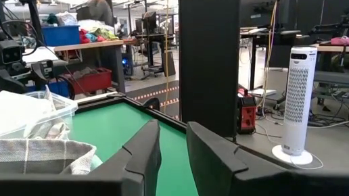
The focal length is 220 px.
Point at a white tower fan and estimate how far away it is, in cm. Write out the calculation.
Position in the image: (298, 98)
Endpoints: (291, 163), (297, 46)
Size in pixels = √((297 - 291)² + (163 - 46)²) = 117 px
Actual size ≈ 93.6 cm
Depth = focal length · actual size / size in pixels = 220 · 93.6 / 117 = 176.0 cm
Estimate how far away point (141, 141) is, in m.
0.080
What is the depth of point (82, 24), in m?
2.801
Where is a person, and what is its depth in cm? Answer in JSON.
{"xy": [98, 6], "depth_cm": 321.0}
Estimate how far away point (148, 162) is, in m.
0.068
